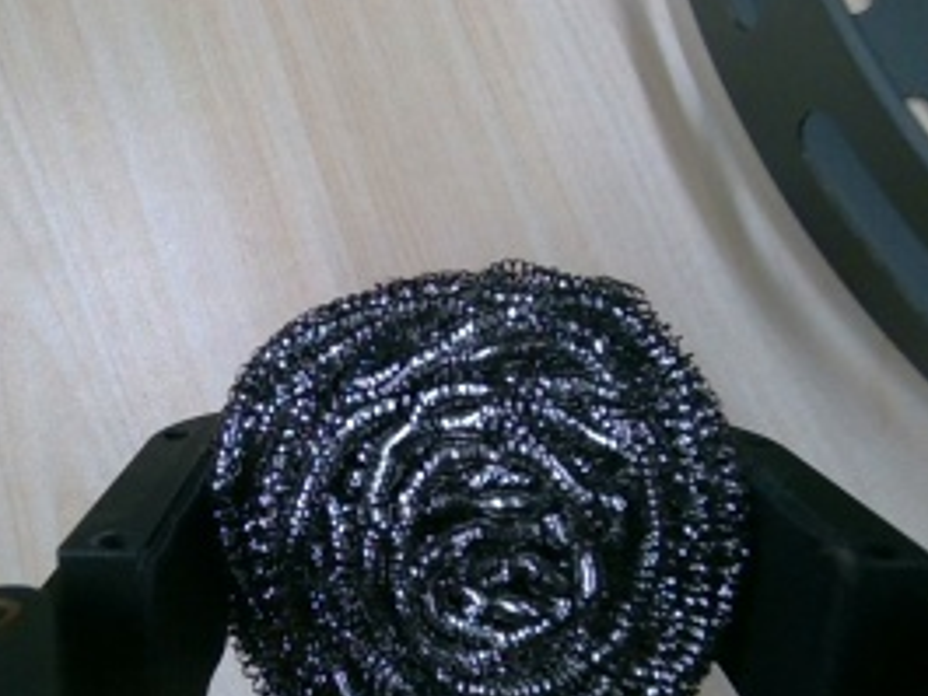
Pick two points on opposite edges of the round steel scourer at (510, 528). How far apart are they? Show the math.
Actual size: about 4.5 cm
Opposite edges: (231, 566), (745, 498)
Apparent size = sqrt((745 - 231)^2 + (566 - 498)^2) = 518 px
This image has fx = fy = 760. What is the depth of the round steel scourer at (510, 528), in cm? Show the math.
Distance = focal length * actual size / apparent size = 760 * 4.5 / 518 = 6.6 cm
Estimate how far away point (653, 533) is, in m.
0.063
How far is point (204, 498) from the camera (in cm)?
7.7
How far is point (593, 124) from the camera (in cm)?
16.3
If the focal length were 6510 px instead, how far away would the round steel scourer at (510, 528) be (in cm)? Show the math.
Distance = focal length * actual size / apparent size = 6510 * 4.5 / 518 = 56.6 cm
